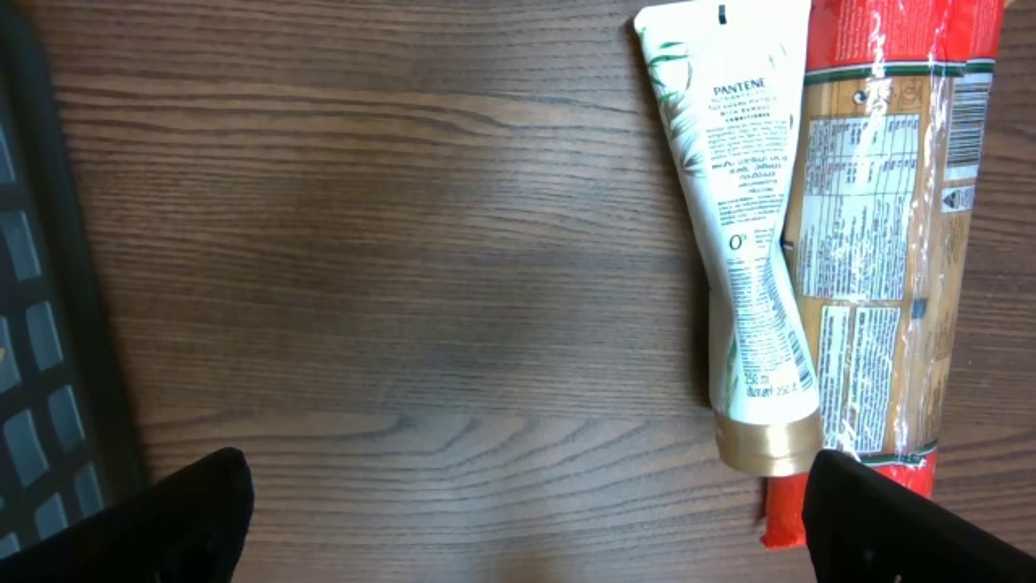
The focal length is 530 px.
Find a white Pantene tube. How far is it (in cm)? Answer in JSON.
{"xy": [724, 47], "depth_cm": 22.1}
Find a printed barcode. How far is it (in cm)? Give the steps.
Position in the image: (968, 106)
Edges: (961, 165), (973, 75)
Span in pixels = √((973 − 961)² + (165 − 75)²) = 91 px
Real span ≈ 3.7 cm
Distance = focal length × real span / span in pixels = 530 × 3.7 / 91 = 21.5 cm
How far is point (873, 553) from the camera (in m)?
0.071
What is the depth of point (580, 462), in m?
0.290
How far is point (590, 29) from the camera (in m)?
0.238
